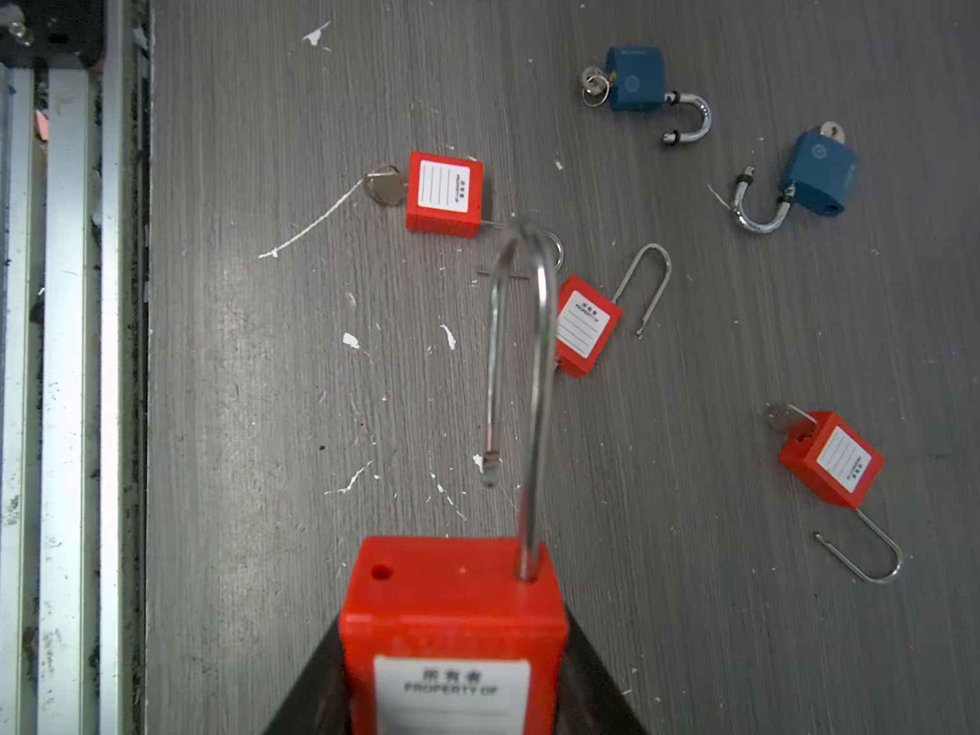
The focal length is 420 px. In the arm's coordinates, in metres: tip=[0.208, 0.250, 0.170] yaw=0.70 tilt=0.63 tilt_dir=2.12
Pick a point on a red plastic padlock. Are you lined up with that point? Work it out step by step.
Red plastic padlock: at (455, 627)
Spot straight below the gripper: (450, 621)
Offset right in the image ≈ -0.002 m
Offset up in the image ≈ 0.008 m
Image right, in the arm's axes = (cos(yaw), sin(yaw)) = (cos(0.70), sin(0.70)) = (0.765, 0.644)
Image up, in the arm's axes = (-sin(yaw), cos(yaw)) = (-0.644, 0.765)
Move = offset right × image right + offset up × image up = -0.002 × (0.765, 0.644) + 0.008 × (-0.644, 0.765) = (-0.007, 0.005) m
Goal = tip + move = (0.208, 0.250) + (-0.007, 0.005) = (0.201, 0.255) m
Distance to move = √((-0.007)² + 0.005²) = 0.009 m
Lined up (within 0.02 m)? 0.009 < 0.02, so yes
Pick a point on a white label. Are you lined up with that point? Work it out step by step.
White label: at (450, 695)
Spot straight below the gripper: (450, 621)
Offset right in the image ≈ -0.003 m
Offset up in the image ≈ -0.004 m
Image right, in the arm's axes = (cos(yaw), sin(yaw)) = (cos(0.70), sin(0.70)) = (0.765, 0.644)
Image up, in the arm's axes = (-sin(yaw), cos(yaw)) = (-0.644, 0.765)
Move = offset right × image right + offset up × image up = -0.003 × (0.765, 0.644) + (-0.004) × (-0.644, 0.765) = (0.000, -0.005) m
Goal = tip + move = (0.208, 0.250) + (0.000, -0.005) = (0.208, 0.245) m
Distance to move = √(0.000² + (-0.005)²) = 0.005 m
Lined up (within 0.02 m)? 0.005 < 0.02, so yes
